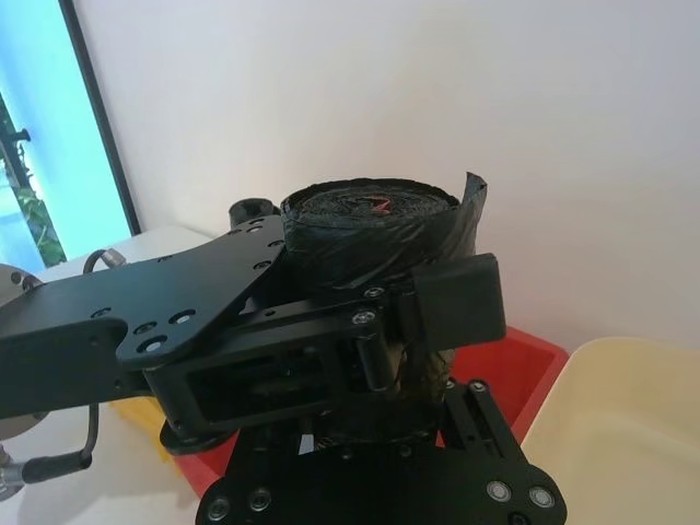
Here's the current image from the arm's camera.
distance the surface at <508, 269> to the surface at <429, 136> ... 150 millimetres
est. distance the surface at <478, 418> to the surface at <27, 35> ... 1103 millimetres
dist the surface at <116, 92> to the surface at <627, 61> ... 766 millimetres
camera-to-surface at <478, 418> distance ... 134 millimetres
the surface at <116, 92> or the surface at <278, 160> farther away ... The surface at <116, 92>
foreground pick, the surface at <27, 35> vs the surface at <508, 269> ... The surface at <508, 269>
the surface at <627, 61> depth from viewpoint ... 295 millimetres
